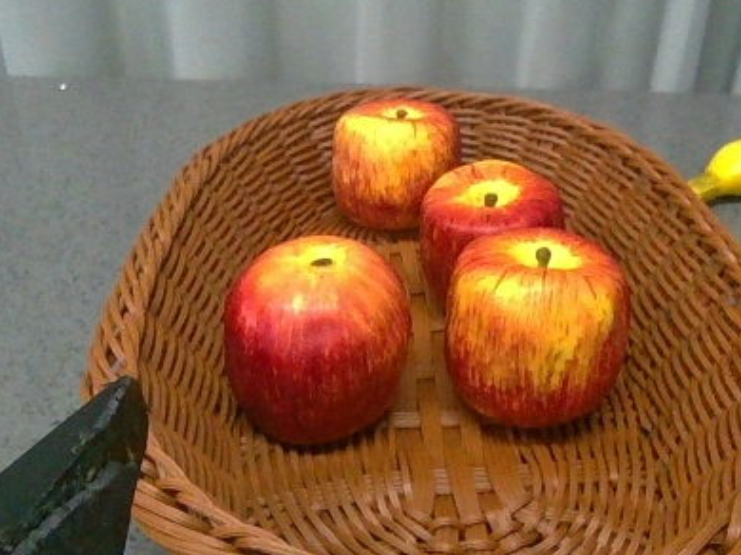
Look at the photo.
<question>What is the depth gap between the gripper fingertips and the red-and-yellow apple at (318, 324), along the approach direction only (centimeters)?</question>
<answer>Around 12.7 centimeters</answer>
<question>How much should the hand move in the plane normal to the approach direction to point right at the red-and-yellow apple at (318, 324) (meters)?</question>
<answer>0.030 meters left / 0.085 meters down</answer>
